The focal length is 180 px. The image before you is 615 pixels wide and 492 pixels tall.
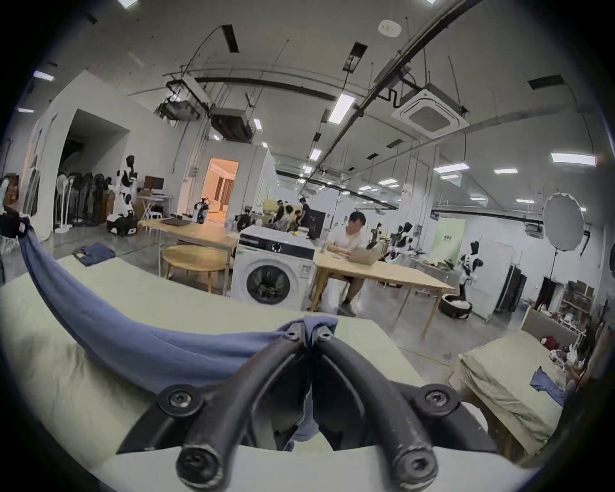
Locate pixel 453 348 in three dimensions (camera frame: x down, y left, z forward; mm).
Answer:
(1358, -1928, 1631)

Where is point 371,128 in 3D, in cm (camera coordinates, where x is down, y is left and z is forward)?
(-465.9, -251.5, 594.5)

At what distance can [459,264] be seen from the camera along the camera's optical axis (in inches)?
114.96

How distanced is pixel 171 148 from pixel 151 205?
2.366 meters

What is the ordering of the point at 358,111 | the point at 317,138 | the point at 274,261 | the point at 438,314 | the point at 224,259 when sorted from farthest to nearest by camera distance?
the point at 317,138 → the point at 358,111 → the point at 438,314 → the point at 224,259 → the point at 274,261

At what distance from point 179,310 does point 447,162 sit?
9031 millimetres

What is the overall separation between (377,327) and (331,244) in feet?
4.139

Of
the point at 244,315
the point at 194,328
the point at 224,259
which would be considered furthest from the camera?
the point at 224,259

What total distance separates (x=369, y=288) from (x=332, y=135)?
23.890 ft

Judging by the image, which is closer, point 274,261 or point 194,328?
point 194,328

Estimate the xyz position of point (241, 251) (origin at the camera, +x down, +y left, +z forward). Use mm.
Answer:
(42, 483, 1289)

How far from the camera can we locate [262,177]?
6.131 m

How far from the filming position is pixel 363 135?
675.4 centimetres

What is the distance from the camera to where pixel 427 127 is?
237.6cm

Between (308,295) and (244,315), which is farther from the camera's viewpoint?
(308,295)

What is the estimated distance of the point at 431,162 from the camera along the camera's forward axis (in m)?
5.473

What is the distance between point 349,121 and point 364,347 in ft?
15.200

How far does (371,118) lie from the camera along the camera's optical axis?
207.45 inches

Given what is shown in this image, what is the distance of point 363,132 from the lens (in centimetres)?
645.3

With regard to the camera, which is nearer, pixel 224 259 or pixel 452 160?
pixel 224 259

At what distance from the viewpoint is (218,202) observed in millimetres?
5968

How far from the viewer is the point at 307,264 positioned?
137.2cm

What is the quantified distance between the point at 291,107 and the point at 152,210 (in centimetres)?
608.0
